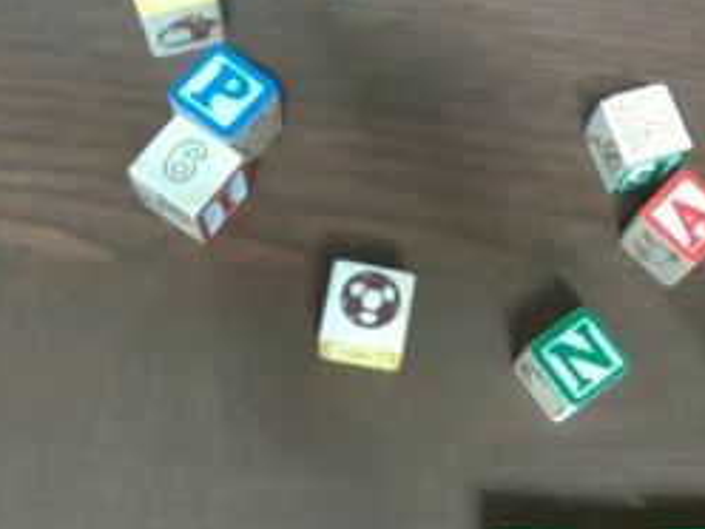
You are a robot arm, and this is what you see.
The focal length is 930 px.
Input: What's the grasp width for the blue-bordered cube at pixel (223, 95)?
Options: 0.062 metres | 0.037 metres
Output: 0.037 metres
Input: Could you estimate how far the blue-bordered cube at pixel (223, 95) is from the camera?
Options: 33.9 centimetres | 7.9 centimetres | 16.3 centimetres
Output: 33.9 centimetres
